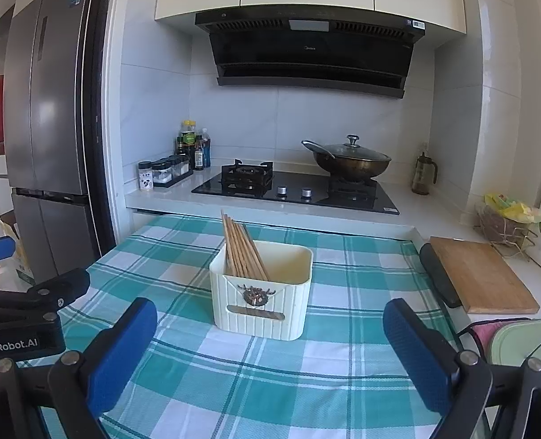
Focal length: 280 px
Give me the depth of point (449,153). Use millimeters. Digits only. 936
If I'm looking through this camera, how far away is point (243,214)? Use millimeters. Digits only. 867
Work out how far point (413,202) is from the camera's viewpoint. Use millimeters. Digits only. 1000
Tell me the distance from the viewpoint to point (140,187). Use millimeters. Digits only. 973
